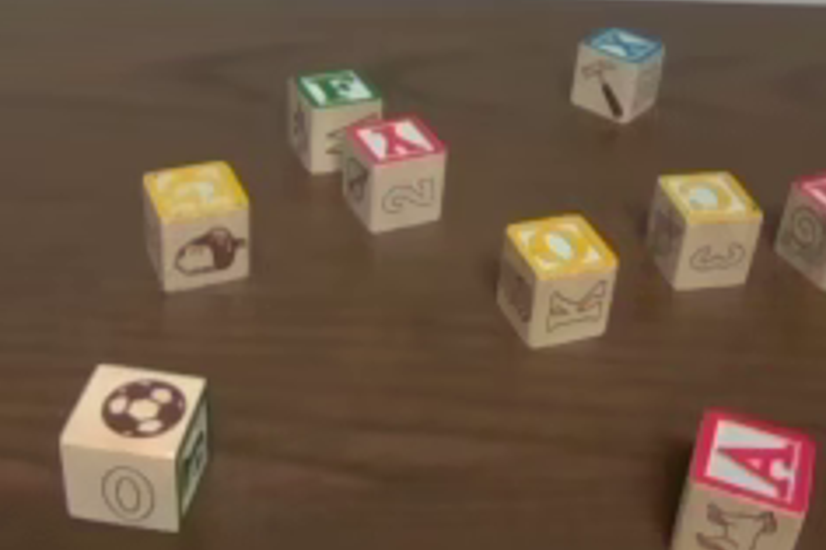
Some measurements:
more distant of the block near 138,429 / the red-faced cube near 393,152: the red-faced cube
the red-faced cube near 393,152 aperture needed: 4 centimeters
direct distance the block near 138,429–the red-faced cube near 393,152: 16 centimeters
